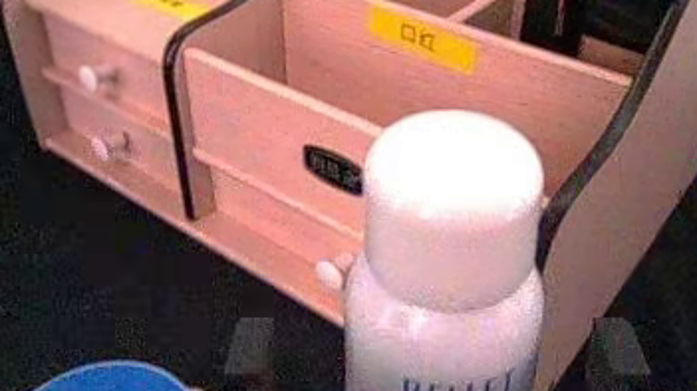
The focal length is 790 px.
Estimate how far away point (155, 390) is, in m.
0.21
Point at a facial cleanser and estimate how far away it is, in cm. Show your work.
Location: (441, 312)
Edges: (344, 309), (543, 309)
Size in the image = 543 - 344 = 199 px
True size: about 4.1 cm
Distance from the camera = focal length * true size / size in the image = 790 * 4.1 / 199 = 16.3 cm
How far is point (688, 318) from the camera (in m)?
0.31
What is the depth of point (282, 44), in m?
0.35
